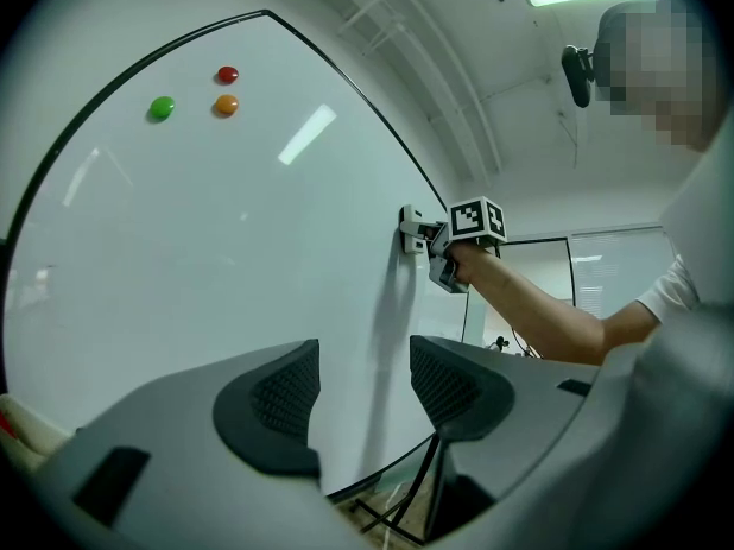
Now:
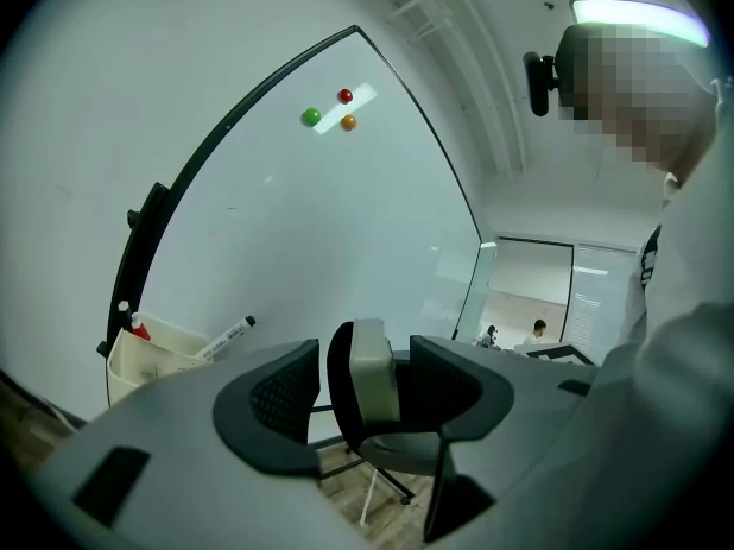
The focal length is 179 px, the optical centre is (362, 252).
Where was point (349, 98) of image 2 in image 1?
[234, 78]
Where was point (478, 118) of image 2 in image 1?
[445, 126]
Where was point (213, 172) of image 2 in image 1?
out of view
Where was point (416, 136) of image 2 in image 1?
[359, 124]
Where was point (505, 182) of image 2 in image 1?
[483, 186]
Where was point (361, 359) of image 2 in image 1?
moved
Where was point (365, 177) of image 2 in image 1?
[257, 184]
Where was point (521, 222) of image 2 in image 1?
[508, 224]
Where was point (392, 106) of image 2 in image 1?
[315, 87]
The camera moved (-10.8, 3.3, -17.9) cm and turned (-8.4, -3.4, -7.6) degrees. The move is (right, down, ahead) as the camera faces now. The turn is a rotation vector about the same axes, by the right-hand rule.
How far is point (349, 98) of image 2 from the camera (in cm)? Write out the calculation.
In image 1: (234, 78)
Lens distortion: too large to triangulate
Depth ≈ 30.1 cm
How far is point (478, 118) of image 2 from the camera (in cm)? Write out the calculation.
In image 1: (445, 126)
Lens distortion: too large to triangulate
Depth ≈ 168.9 cm
